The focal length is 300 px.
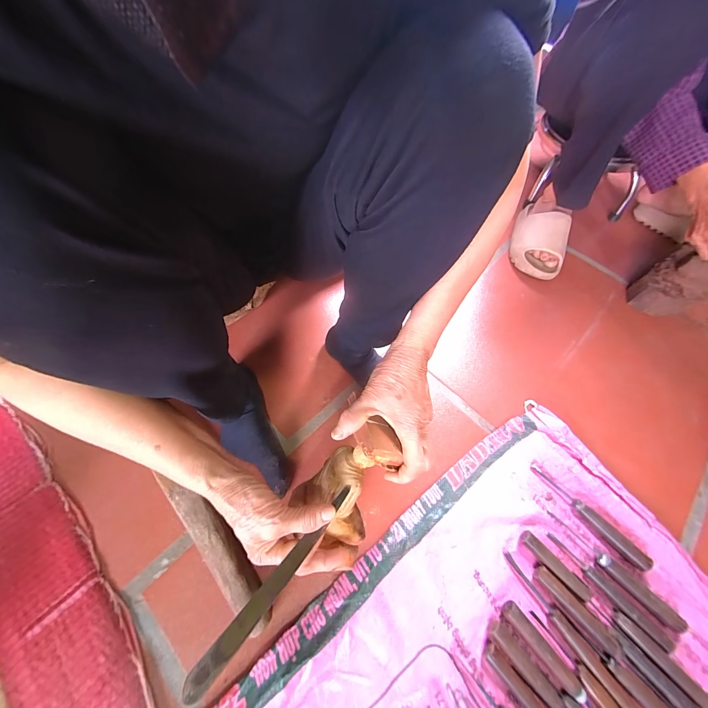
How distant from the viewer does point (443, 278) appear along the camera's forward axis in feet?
0.996

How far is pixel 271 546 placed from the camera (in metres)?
0.286

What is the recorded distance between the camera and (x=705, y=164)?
48.4 centimetres

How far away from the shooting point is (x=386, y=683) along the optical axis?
0.343m

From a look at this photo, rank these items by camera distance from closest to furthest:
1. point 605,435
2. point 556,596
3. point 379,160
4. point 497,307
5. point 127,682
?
point 379,160 → point 127,682 → point 556,596 → point 605,435 → point 497,307

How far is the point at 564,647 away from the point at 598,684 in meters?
0.041

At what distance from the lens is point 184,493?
1.308ft

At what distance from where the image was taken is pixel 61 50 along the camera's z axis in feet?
0.411

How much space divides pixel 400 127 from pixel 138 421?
0.998 ft

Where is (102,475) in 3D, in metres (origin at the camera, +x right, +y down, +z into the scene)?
(-0.367, 0.178, 0.441)

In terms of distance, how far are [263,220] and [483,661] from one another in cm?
56.4

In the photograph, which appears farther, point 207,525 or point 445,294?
point 207,525

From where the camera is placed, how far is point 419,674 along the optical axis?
352mm

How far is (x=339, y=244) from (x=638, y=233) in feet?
2.868

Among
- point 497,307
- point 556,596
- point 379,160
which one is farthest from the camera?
point 497,307

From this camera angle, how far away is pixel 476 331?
0.597m

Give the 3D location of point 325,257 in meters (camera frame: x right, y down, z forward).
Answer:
(-0.032, -0.109, 0.342)

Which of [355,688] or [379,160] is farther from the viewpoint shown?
[355,688]

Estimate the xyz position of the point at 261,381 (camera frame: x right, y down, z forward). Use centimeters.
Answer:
(-15.7, 4.7, 51.3)

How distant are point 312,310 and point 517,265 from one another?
0.458m

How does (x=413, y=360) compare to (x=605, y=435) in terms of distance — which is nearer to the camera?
(x=413, y=360)

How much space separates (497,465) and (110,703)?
0.545 meters

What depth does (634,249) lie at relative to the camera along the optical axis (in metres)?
0.731
